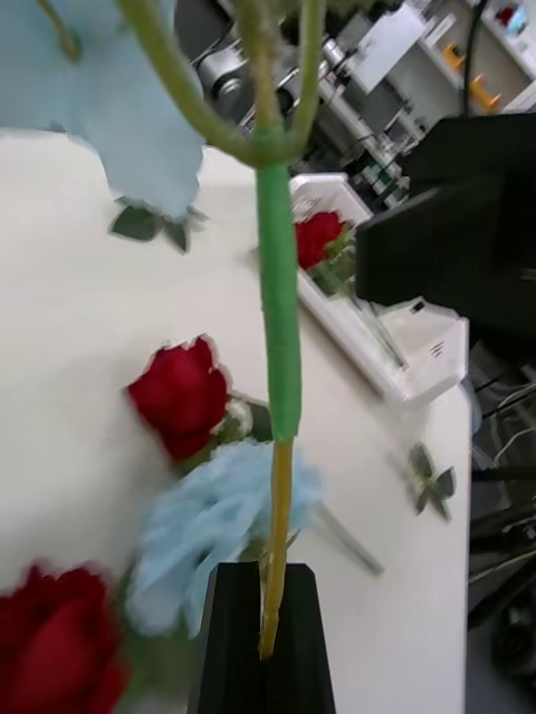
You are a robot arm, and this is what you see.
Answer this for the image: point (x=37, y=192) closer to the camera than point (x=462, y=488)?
Yes
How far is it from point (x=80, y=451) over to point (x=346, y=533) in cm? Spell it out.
Twenty-eight centimetres
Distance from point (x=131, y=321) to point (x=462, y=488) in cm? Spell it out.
Fifty-seven centimetres
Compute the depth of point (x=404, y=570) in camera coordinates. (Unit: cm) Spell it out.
Forty-seven centimetres
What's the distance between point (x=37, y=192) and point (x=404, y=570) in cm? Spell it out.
Fifty-four centimetres
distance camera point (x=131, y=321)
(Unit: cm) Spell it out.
Forty-one centimetres
